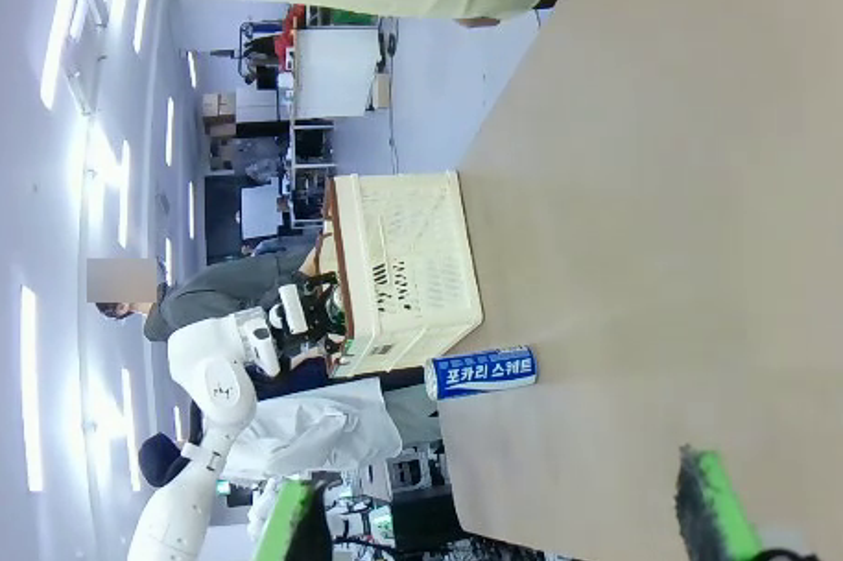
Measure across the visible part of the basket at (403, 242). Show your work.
Actual span ≈ 19.8 cm
Edge pixels: (340, 277), (473, 272)
Apparent span = √((473 - 340)² + (277 - 272)²) = 133 px
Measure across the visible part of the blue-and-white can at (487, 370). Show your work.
Actual span ≈ 13.5 cm
Edge pixels: (427, 380), (535, 364)
Apparent span = √((535 - 427)² + (380 - 364)²) = 109 px
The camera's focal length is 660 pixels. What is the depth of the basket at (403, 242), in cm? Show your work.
Depth = focal length × actual span / apparent span = 660 × 19.8 / 133 = 98.3 cm
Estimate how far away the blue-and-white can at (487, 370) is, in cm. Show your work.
Depth = focal length × actual span / apparent span = 660 × 13.5 / 109 = 81.7 cm
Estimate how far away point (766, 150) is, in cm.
41.8
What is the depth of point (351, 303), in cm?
92.9
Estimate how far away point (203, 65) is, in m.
4.808
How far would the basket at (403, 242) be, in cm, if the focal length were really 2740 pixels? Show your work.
Depth = focal length × actual span / apparent span = 2740 × 19.8 / 133 = 407.9 cm
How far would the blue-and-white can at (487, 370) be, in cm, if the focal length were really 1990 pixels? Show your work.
Depth = focal length × actual span / apparent span = 1990 × 13.5 / 109 = 246.5 cm
